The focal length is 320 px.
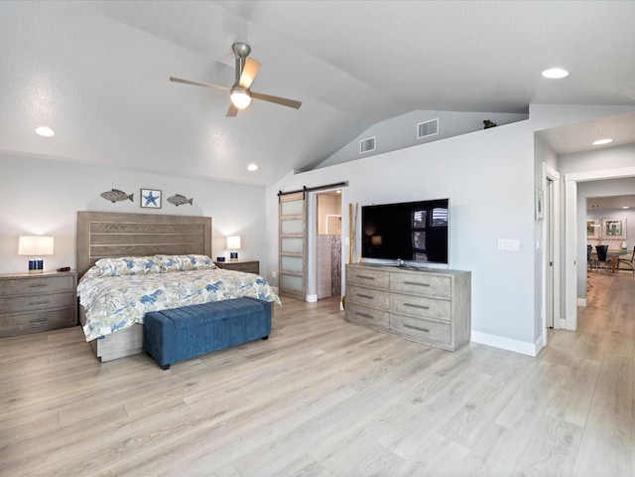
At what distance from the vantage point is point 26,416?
7.38 feet

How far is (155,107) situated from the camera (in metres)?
3.97

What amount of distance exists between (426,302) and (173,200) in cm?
469

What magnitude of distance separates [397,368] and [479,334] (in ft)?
4.48

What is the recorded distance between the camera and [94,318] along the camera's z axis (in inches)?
123

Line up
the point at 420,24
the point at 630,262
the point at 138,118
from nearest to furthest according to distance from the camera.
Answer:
the point at 420,24 < the point at 138,118 < the point at 630,262

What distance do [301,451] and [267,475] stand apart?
0.26 meters

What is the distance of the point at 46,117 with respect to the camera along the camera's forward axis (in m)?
3.79

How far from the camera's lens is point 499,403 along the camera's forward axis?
2.42 m

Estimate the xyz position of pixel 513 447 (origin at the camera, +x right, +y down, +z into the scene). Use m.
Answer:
(1.20, 1.27, 1.93)

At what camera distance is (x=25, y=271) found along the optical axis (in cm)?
450

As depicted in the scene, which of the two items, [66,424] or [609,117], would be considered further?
[609,117]

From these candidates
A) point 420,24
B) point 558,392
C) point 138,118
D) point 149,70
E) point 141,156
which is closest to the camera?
point 420,24

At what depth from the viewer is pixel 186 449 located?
1.92 metres

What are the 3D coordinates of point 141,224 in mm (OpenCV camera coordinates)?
(-3012, -246, 5422)

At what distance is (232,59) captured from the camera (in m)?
3.21

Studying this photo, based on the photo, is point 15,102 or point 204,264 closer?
point 15,102

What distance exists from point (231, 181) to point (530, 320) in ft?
17.8

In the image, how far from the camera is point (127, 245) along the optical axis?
17.3ft

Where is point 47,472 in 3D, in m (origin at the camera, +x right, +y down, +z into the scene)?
(-1.47, 1.27, 1.72)

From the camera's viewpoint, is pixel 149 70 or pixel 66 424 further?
pixel 149 70

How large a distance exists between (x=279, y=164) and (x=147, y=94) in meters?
2.70

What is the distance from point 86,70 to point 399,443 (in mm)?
4335
